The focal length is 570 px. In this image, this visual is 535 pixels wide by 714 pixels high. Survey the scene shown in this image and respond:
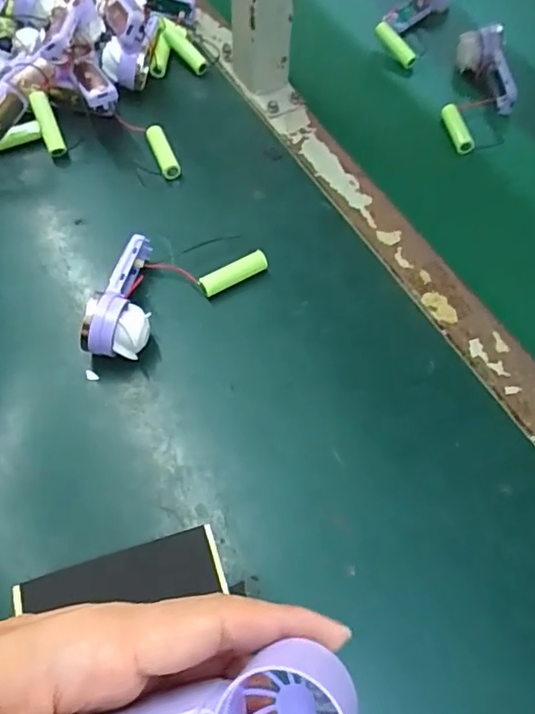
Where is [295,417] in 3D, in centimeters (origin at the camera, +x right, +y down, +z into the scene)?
(1.8, 3.8, 35.8)

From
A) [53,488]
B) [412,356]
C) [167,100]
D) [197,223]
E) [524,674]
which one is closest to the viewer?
[524,674]

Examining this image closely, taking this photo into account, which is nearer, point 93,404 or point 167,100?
point 93,404

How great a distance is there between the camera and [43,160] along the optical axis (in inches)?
18.63

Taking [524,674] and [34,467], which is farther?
[34,467]

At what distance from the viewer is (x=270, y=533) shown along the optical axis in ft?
1.073

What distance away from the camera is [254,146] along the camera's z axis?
1.527 feet

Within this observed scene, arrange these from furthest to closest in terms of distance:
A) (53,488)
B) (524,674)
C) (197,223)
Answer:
(197,223) → (53,488) → (524,674)

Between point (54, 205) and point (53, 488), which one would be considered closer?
point (53, 488)

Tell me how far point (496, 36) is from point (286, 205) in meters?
0.279

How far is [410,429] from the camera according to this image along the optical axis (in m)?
0.354

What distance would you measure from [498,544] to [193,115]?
15.52 inches

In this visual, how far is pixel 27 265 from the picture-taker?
1.353ft

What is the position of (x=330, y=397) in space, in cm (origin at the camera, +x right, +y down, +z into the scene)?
(4.0, 2.5, 36.4)

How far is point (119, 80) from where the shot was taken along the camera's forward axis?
1.625 feet

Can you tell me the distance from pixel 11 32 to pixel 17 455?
0.376 m

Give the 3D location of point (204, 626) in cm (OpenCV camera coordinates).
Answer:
(-2.0, 8.4, 17.8)

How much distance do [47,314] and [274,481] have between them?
19.7cm

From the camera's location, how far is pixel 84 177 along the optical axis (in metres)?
0.463

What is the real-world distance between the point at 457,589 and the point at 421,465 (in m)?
0.070

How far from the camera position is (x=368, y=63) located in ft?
1.927

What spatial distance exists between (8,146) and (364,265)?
12.16 inches

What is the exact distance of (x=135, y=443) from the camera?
350 mm
